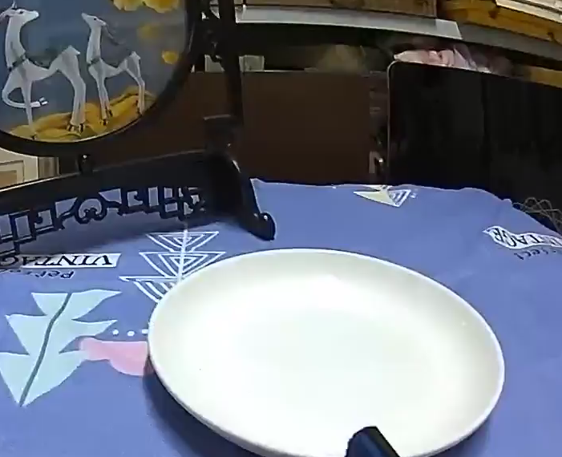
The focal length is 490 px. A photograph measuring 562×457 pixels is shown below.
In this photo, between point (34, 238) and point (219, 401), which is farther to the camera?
point (34, 238)

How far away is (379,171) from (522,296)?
0.899 m

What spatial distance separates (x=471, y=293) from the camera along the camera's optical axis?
18.33 inches

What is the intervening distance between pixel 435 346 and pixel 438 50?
1.183 metres

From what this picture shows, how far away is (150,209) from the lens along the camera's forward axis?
0.559 meters

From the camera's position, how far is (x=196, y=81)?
122.5 cm

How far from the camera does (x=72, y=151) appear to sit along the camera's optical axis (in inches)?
18.80

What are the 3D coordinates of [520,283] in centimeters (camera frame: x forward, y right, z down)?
(48.7, 26.3, 4.8)

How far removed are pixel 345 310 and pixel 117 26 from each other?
0.362 m

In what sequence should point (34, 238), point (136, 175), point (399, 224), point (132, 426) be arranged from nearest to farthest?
point (132, 426)
point (34, 238)
point (136, 175)
point (399, 224)

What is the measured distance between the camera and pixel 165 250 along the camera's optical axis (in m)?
0.531

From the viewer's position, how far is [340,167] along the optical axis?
1321mm

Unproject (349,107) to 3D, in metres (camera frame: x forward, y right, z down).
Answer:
(1.279, 0.193, -0.317)

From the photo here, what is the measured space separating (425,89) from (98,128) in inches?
37.14

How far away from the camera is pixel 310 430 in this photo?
281mm

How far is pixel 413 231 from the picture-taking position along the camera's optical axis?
60.9cm

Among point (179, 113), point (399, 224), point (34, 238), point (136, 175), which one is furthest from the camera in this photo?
point (179, 113)

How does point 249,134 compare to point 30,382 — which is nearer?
point 30,382

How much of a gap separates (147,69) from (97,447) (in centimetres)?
39.6

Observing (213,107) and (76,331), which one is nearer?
(76,331)

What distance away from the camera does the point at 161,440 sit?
0.270m

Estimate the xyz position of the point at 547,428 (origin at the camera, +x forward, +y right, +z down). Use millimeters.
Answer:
(296, 201, 128)

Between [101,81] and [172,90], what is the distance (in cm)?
8.4
